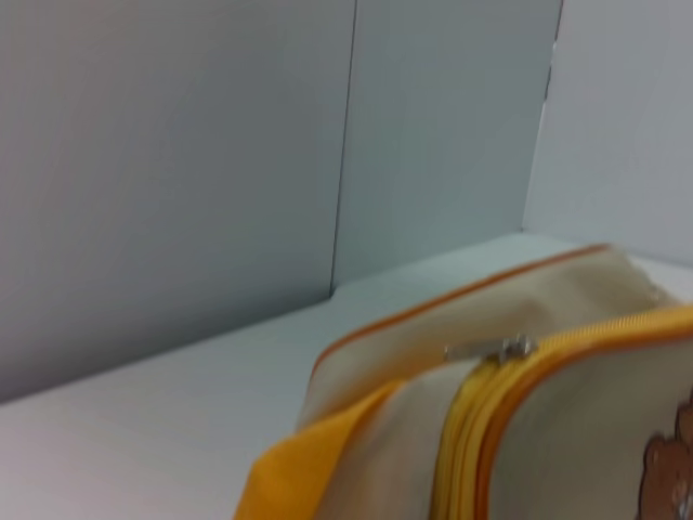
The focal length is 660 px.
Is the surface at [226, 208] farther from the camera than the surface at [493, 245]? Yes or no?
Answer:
no
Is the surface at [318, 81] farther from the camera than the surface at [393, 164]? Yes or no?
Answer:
no
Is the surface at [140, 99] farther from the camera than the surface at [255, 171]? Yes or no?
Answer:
no
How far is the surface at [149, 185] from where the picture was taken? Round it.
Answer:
43 cm
